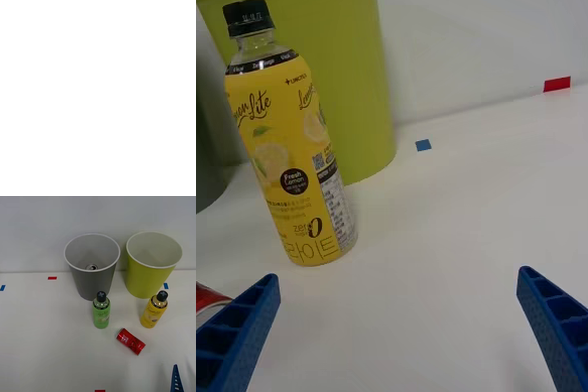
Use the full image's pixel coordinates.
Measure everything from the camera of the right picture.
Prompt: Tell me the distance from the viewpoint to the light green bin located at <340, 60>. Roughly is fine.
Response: 16 inches

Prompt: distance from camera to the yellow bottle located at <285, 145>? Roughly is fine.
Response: 11 inches

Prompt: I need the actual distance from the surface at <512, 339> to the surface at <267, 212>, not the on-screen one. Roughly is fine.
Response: 12 inches

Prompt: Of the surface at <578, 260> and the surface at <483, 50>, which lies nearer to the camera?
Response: The surface at <578, 260>

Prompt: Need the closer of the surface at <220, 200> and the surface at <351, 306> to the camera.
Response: The surface at <351, 306>

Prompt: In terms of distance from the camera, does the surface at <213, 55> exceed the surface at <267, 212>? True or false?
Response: True

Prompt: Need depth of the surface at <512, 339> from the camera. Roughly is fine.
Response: 9 inches

